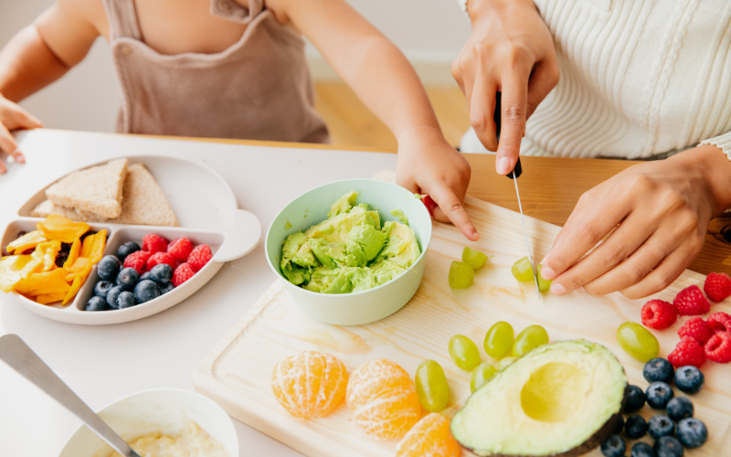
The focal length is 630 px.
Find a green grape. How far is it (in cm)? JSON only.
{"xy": [432, 387], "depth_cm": 33.0}
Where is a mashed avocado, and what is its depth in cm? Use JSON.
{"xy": [350, 250], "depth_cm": 37.8}
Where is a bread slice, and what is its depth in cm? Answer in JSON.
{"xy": [92, 189], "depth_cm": 46.7}
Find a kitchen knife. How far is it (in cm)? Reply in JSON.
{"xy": [517, 193], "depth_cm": 38.7}
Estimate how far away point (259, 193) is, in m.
0.496
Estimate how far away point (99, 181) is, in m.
0.477
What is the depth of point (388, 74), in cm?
50.8
